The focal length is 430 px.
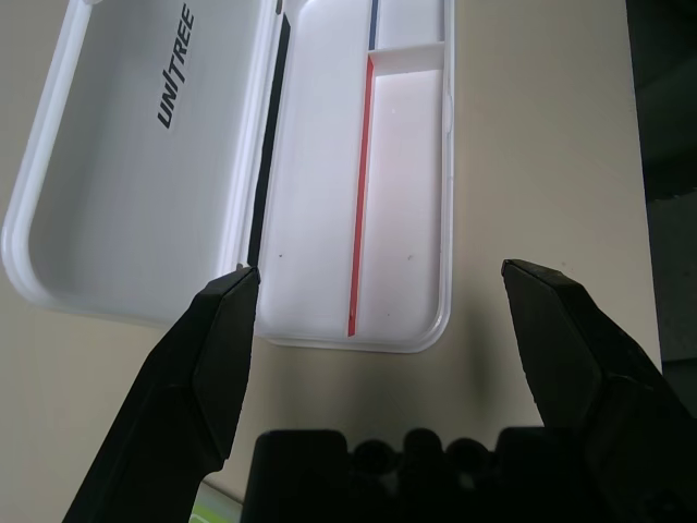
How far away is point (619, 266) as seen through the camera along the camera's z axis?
15.7 centimetres

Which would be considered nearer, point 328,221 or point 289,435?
point 289,435

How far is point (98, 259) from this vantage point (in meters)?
0.124

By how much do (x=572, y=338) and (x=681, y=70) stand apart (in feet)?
1.228

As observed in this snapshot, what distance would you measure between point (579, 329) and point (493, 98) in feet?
0.462

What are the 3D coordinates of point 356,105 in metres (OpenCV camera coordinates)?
(0.003, -0.075, 0.202)

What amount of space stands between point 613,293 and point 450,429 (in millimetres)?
77

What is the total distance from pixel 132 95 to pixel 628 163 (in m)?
0.183

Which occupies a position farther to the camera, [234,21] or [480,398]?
[234,21]

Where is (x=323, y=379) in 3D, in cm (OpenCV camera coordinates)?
(-1.1, 4.6, 16.9)

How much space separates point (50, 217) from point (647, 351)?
0.186 meters

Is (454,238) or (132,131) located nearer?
(132,131)

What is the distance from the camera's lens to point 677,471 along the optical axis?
0.063 meters

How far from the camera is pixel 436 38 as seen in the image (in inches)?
8.12

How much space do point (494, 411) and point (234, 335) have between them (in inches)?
3.94

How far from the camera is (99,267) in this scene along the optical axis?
12.4 centimetres

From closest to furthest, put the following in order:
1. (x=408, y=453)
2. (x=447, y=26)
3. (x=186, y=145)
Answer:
(x=408, y=453)
(x=186, y=145)
(x=447, y=26)

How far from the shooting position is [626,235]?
160mm

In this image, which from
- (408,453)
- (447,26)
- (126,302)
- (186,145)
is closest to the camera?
(408,453)

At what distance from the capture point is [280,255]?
0.613 feet

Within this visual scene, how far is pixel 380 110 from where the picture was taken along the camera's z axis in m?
0.199

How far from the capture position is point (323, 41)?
21.7cm

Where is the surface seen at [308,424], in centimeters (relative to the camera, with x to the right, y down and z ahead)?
(-1.6, 6.2, 16.5)
